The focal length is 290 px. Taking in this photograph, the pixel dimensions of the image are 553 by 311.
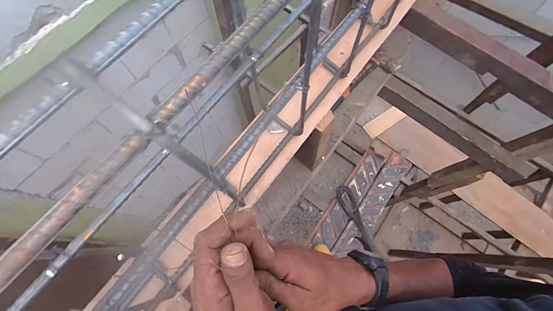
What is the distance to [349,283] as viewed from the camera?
31.1 cm

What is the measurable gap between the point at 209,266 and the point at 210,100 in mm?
200

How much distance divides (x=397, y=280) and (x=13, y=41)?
134.4 centimetres

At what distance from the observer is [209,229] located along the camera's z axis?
0.780ft

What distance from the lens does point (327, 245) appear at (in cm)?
141.2

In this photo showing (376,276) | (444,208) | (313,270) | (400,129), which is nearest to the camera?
(313,270)

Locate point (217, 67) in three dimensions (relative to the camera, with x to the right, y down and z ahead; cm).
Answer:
(-3.9, -5.8, 19.5)

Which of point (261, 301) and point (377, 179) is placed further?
point (377, 179)

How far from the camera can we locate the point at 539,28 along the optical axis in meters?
1.729

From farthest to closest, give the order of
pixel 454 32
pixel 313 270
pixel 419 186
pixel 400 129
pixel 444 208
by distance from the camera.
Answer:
pixel 400 129 > pixel 444 208 > pixel 419 186 > pixel 454 32 > pixel 313 270

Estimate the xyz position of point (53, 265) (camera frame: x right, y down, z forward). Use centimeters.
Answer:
(-21.6, 10.7, 30.4)

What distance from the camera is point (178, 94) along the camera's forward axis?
0.187 m

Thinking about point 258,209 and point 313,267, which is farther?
point 258,209

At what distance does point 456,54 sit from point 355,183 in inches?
37.64

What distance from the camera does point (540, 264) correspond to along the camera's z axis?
1213 mm

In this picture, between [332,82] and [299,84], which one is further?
[332,82]

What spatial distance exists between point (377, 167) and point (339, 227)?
39.2cm

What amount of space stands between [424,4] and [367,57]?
229mm

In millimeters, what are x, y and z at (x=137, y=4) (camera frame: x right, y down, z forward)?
(-615, -675, 1337)

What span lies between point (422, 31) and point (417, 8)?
0.059 meters

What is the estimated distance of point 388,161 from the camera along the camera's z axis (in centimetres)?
157.5

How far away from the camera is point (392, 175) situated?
151.9cm

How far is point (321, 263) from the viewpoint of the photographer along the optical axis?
12.03 inches
